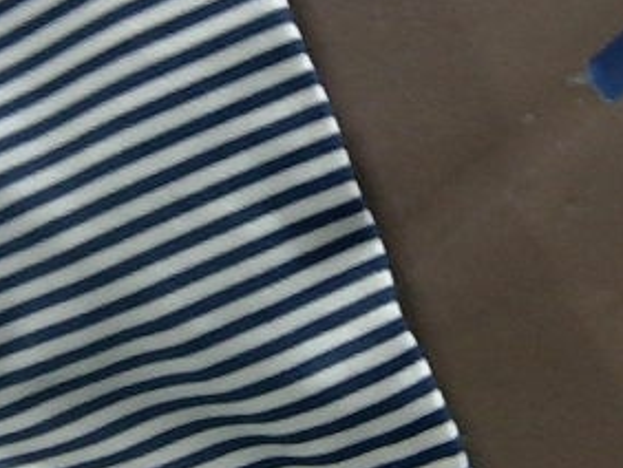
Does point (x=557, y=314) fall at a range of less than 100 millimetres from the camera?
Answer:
No
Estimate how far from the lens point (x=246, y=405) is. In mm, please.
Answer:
217 millimetres
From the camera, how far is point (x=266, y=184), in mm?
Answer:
212 millimetres
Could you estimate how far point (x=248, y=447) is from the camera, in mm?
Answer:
220 millimetres
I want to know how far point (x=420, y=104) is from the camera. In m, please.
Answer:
0.208 metres
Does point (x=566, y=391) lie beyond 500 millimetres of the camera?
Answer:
No
